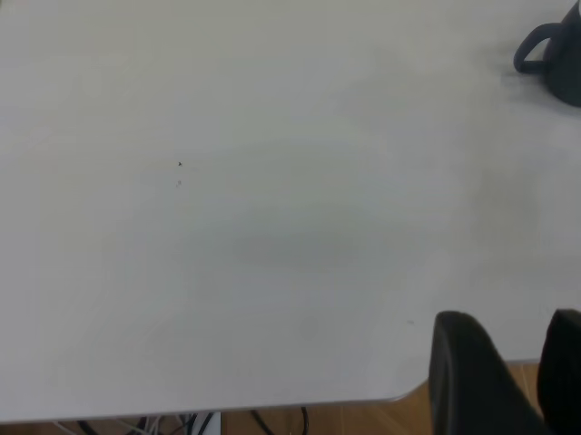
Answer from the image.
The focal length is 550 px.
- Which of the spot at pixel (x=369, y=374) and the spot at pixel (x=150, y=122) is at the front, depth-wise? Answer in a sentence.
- Of the spot at pixel (x=369, y=374) and the spot at pixel (x=150, y=122), nearest the camera position is the spot at pixel (x=369, y=374).
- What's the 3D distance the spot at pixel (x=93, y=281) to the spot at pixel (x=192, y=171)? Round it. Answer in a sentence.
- Measured in 3D, the distance from the spot at pixel (x=93, y=281) to the spot at pixel (x=192, y=171) is 14 cm.
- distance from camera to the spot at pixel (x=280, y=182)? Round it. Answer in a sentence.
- Looking through the camera, the spot at pixel (x=280, y=182) is about 54 cm away.
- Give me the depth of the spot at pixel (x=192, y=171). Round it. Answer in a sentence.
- The spot at pixel (x=192, y=171) is at a depth of 55 cm.
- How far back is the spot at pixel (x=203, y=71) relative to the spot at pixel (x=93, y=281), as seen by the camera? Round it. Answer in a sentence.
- Seen from the camera, the spot at pixel (x=203, y=71) lies further off than the spot at pixel (x=93, y=281) by about 10 cm.
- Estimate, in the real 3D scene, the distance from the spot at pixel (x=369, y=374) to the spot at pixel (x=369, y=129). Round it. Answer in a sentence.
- The distance of the spot at pixel (x=369, y=374) from the spot at pixel (x=369, y=129) is about 25 cm.
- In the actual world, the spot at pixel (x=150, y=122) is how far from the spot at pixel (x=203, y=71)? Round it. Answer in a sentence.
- The spot at pixel (x=150, y=122) and the spot at pixel (x=203, y=71) are 8 cm apart.
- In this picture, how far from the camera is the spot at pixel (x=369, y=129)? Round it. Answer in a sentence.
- The camera is separated from the spot at pixel (x=369, y=129) by 56 cm.
